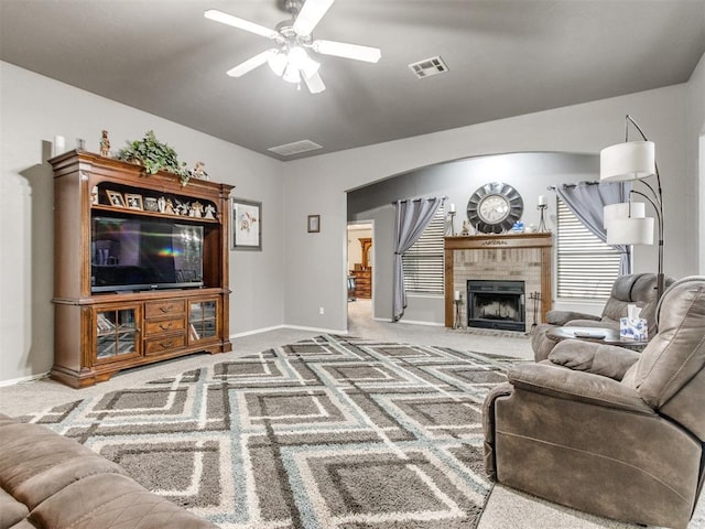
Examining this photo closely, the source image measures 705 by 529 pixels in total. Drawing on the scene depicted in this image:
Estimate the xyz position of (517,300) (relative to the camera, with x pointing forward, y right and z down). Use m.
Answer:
(5.92, 2.60, 0.57)

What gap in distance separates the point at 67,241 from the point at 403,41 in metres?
3.45

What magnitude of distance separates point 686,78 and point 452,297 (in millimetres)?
3894

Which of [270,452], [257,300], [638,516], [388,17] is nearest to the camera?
[638,516]

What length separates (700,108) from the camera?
329cm

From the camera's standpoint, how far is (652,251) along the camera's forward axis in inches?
156

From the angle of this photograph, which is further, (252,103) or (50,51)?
(252,103)

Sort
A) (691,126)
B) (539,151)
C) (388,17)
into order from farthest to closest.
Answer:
1. (539,151)
2. (691,126)
3. (388,17)

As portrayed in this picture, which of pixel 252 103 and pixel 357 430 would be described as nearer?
pixel 357 430

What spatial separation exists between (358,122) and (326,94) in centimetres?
89

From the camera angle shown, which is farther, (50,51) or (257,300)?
(257,300)

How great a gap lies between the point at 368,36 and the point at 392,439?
2.94 metres

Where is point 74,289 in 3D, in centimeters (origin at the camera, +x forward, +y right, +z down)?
(337, -250, 22)

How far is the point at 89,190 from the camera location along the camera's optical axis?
11.1 ft

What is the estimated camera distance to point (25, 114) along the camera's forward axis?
3459 millimetres

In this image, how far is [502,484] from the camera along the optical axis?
184cm

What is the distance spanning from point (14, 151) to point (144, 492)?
12.8 ft

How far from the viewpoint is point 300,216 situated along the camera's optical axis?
20.9ft

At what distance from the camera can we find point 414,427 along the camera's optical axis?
248 centimetres

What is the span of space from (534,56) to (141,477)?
412cm

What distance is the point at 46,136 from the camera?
3.60 metres

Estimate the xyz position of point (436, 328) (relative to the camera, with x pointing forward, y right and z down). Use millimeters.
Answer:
(6363, 1430, 1094)

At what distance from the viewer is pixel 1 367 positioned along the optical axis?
10.9ft
